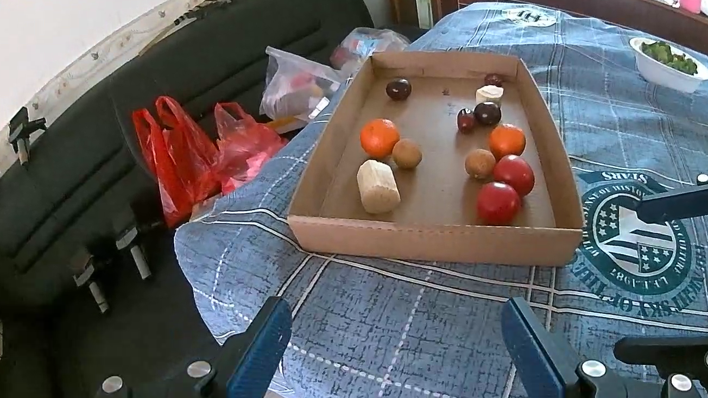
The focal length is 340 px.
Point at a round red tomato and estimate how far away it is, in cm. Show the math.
Pixel: (513, 171)
Opposite edges: (497, 161), (534, 184)
Size in pixels = √((534 - 497)² + (184 - 161)²) = 44 px
Physical size ≈ 3.4 cm
Depth = focal length × physical size / size in pixels = 340 × 3.4 / 44 = 26.3 cm
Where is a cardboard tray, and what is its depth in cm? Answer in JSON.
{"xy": [329, 222], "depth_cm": 21.2}
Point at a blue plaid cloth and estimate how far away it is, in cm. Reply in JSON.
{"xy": [398, 355], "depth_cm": 18.4}
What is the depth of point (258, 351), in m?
0.082
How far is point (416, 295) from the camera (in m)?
0.211
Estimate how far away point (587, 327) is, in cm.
17.5
